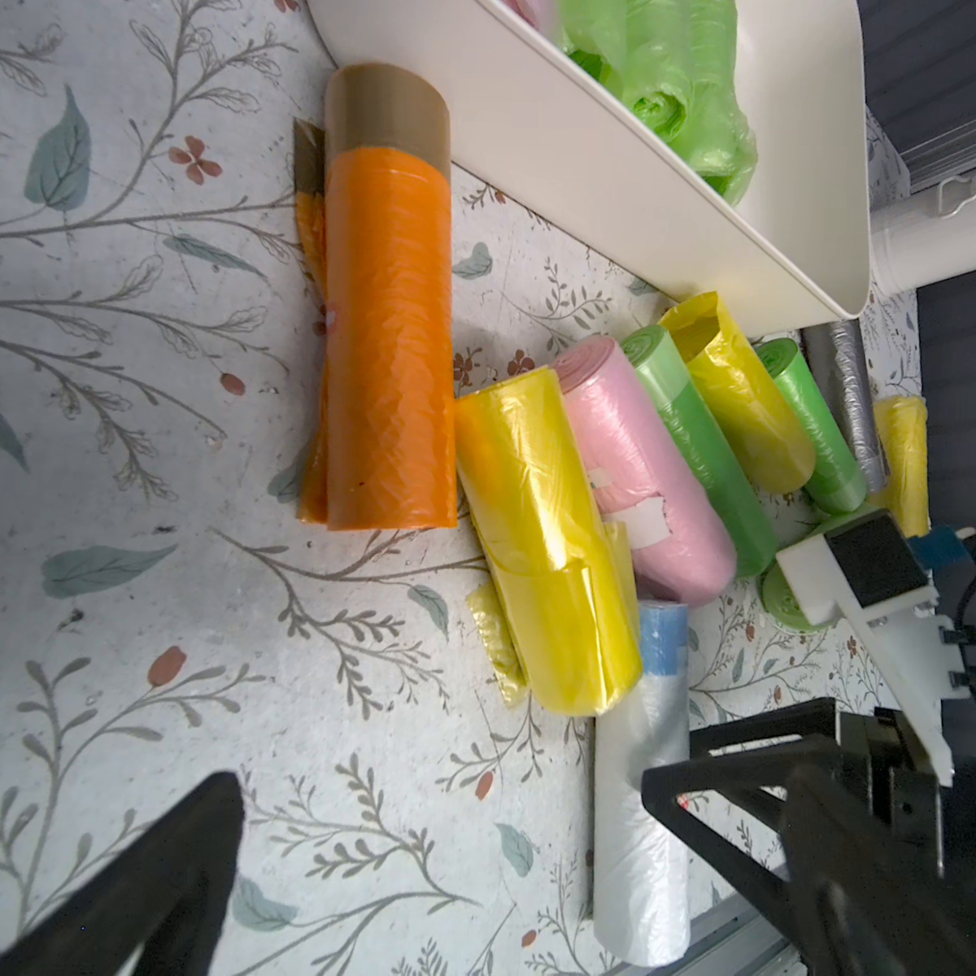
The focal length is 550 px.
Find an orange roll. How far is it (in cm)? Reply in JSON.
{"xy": [387, 116], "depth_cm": 18.1}
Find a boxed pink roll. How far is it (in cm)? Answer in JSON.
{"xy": [647, 490], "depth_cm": 24.6}
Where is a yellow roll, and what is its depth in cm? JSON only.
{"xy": [560, 571], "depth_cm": 20.6}
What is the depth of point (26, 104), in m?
0.151
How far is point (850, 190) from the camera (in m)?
0.373
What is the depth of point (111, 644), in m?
0.154
